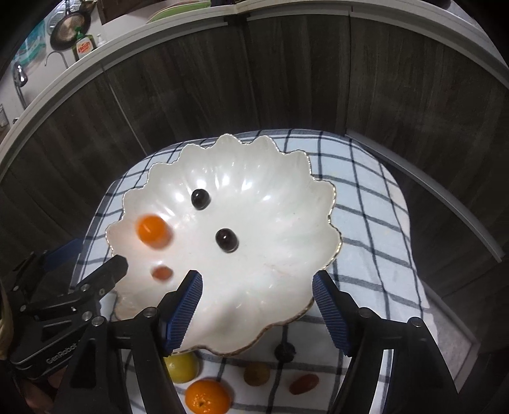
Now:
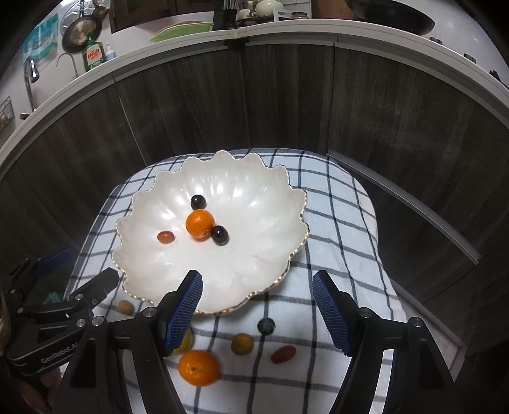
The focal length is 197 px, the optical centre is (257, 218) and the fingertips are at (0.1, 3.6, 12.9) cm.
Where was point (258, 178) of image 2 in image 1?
[272, 166]
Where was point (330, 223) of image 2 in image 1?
[359, 220]
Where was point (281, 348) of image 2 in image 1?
[302, 376]
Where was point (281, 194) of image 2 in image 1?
[300, 186]
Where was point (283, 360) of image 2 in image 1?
[304, 391]
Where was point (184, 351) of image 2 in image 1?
[191, 380]
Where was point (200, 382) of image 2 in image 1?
out of view
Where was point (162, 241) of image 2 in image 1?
[161, 247]
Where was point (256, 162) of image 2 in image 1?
[268, 147]
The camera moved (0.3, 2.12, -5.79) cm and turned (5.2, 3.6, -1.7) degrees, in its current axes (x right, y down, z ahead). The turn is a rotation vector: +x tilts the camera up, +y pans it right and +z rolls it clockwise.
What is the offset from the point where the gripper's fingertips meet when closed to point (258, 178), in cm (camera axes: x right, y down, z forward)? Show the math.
Match in image 1: (272, 166)
Lens distortion: small
Without the rotation = (272, 166) rotated by (-5.2, -3.6, 1.7) degrees = (261, 185)
Shift in y = 185 - 178 = 7 px, too small to triangulate
Depth by eye ≈ 32.3 cm
Right of the camera = (x - centre x) * depth / focal length = (258 - 257) * 32.3 / 197 = 0.2 cm
Down from the camera = (y - centre y) * depth / focal length = (178 - 218) * 32.3 / 197 = -6.6 cm
From the fingertips = (right, down, depth) - fingertips = (0.2, -6.6, 32.3) - (0.1, 3.6, 12.9) = (0.1, -10.2, 19.4) cm
If I closed now, would that point be between the fingertips? no
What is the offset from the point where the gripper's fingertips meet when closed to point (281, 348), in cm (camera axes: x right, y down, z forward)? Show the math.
Match in image 1: (302, 376)
Lens distortion: too large to triangulate
Depth by eye ≈ 18.5 cm
Right of the camera ≈ 2.7 cm
Down from the camera ≈ 14.5 cm
From the fingertips = (right, down, depth) - fingertips = (2.7, 14.5, 18.5) - (0.1, 3.6, 12.9) = (2.6, 10.9, 5.6) cm
If I closed now, would that point be between the fingertips? no
